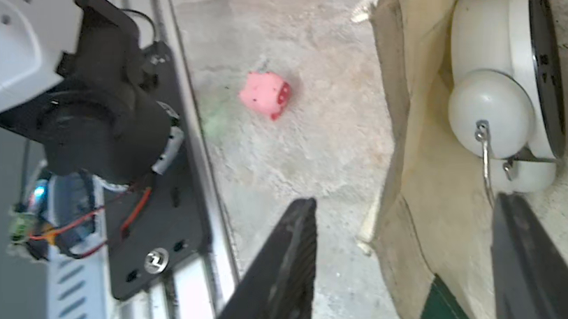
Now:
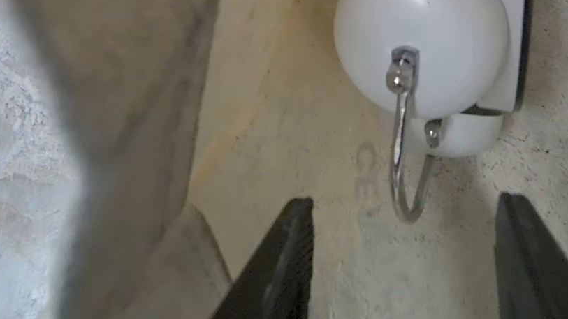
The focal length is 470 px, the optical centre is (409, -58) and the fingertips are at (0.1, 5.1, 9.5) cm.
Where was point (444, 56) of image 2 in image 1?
[501, 123]
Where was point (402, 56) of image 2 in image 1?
[481, 124]
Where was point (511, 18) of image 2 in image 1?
[533, 101]
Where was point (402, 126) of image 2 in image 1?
[486, 163]
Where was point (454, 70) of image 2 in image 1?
[507, 130]
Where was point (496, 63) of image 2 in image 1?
[528, 125]
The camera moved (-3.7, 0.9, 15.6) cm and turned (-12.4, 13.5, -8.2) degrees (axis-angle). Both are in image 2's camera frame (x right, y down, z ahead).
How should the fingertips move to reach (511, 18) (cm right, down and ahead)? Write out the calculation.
In image 1: (533, 101)
Lens distortion: small
Without the rotation = (533, 101) rotated by (12.4, -13.5, 8.2) degrees = (401, -2)
Shift in x = 401 - 511 = -110 px
Pixels from centre = 401 - 409 = -8 px
Depth = (focal length × move right - pixels from centre × move ahead) / shift = (470 × (-3.7) - (-8) × 15.6) / (-110) = (-1739 - (-124.8)) / (-110) = -1614.2 / (-110) = 14.7 cm
Right of the camera ≈ 3.2 cm
Down from the camera ≈ 2.2 cm
From the fingertips = (right, down, depth) - fingertips = (3.2, 2.2, 14.7) - (0.1, 5.1, 9.5) = (3.1, -2.9, 5.2) cm
Between the fingers? no
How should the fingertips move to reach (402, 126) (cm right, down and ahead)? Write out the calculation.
In image 1: (486, 163)
Lens distortion: small, but non-square pixels can throw off triangulation
Depth by eye ≈ 14.3 cm
Right of the camera ≈ -0.2 cm
Down from the camera ≈ 5.2 cm
From the fingertips = (right, down, depth) - fingertips = (-0.2, 5.2, 14.3) - (0.1, 5.1, 9.5) = (-0.3, 0.1, 4.8) cm
Between the fingers? no
